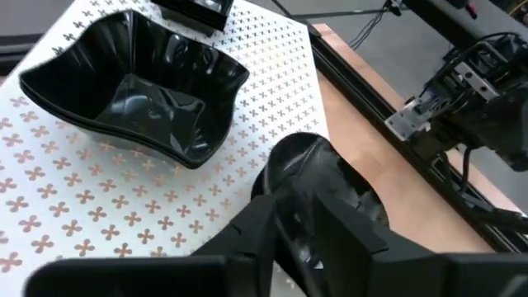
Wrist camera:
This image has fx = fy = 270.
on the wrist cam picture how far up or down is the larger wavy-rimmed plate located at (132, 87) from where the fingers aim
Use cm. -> Nudge it 3.6 cm up.
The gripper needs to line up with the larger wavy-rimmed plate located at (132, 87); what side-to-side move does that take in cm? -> Roughly 9.6 cm left.
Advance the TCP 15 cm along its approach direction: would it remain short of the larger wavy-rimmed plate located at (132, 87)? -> Nope.
